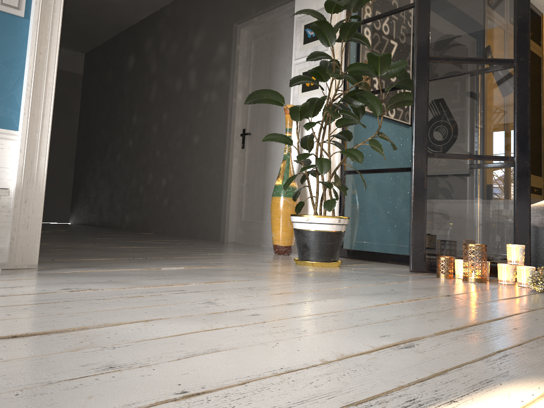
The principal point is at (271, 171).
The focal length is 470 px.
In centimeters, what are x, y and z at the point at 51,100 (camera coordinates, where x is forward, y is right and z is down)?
(221, -104, -34)

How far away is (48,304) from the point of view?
1290 mm

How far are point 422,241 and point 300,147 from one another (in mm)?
1426

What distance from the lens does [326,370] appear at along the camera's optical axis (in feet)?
2.77

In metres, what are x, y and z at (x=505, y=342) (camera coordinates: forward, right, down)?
(1.11, 0.55, 0.40)

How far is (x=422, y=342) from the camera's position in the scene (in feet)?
3.51

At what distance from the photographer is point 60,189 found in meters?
8.00

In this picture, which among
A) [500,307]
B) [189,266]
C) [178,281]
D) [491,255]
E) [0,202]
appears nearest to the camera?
[500,307]

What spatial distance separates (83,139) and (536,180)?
6.74 meters

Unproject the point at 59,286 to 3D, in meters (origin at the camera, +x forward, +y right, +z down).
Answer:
(1.57, -0.71, 0.38)

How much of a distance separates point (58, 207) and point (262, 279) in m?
6.94

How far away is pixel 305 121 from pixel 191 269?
1796mm

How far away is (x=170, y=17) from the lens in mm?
6103

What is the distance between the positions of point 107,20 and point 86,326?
6.63m

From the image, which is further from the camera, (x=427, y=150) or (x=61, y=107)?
(x=61, y=107)

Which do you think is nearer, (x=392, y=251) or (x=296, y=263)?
(x=296, y=263)

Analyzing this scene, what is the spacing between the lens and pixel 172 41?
599cm

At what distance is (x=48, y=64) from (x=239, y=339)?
177 centimetres

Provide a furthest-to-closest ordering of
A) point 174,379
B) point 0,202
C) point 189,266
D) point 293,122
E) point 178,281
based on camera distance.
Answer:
1. point 293,122
2. point 189,266
3. point 0,202
4. point 178,281
5. point 174,379

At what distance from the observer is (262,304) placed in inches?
57.2

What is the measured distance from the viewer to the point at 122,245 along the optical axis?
11.9 ft

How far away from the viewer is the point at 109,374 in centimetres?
76

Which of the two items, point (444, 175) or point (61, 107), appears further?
point (61, 107)
